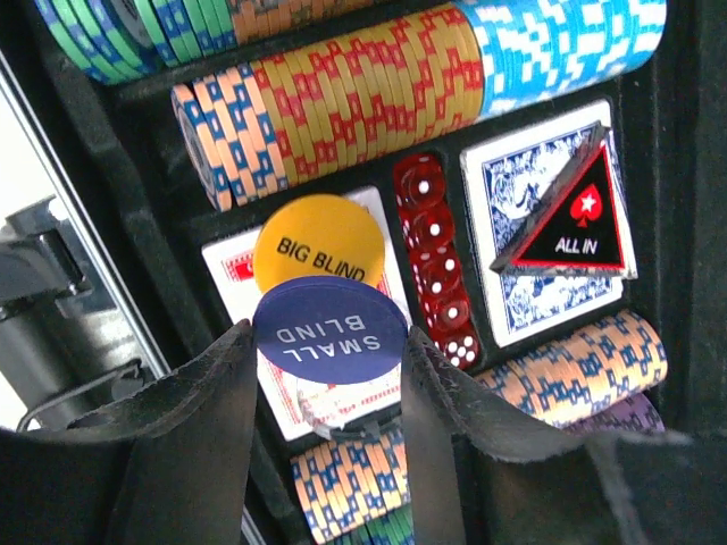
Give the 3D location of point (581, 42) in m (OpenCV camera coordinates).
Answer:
(0.070, -0.074, 0.158)

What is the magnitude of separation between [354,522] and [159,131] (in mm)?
168

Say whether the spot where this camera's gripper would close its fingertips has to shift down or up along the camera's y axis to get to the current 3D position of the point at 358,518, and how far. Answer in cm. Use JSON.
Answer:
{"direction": "down", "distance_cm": 8.3}

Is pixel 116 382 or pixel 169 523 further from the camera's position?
pixel 116 382

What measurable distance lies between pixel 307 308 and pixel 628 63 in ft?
0.459

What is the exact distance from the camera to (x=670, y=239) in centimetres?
20.5

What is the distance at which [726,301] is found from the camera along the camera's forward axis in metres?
0.209

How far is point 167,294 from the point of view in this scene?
152 mm

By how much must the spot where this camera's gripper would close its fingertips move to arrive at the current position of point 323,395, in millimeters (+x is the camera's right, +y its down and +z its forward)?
(-7, 31, 46)

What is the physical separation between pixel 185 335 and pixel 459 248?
4.35 inches

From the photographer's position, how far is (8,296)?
149mm

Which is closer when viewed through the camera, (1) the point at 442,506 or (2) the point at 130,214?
(1) the point at 442,506

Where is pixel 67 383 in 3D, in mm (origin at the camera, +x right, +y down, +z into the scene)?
(-107, 40, 173)

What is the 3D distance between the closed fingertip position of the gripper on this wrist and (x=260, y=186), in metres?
0.050

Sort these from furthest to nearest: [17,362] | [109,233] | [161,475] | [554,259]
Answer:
[554,259] > [17,362] > [109,233] > [161,475]

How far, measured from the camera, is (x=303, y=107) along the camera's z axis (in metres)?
0.141

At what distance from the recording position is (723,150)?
0.594 feet

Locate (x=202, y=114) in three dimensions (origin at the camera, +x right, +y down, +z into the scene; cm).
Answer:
(-4.5, -4.4, 13.6)

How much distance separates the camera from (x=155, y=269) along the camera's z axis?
5.85 inches

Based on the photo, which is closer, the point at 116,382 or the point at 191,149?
the point at 191,149

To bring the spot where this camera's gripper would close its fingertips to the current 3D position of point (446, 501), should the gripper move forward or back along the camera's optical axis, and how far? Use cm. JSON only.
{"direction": "back", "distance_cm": 8.5}

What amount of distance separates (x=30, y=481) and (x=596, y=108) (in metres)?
0.211

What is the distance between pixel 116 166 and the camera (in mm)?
138

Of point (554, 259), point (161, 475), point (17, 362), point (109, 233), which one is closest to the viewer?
point (161, 475)

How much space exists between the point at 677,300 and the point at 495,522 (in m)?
0.204

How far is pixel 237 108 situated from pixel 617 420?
22.4 centimetres

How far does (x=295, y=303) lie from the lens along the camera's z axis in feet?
0.450
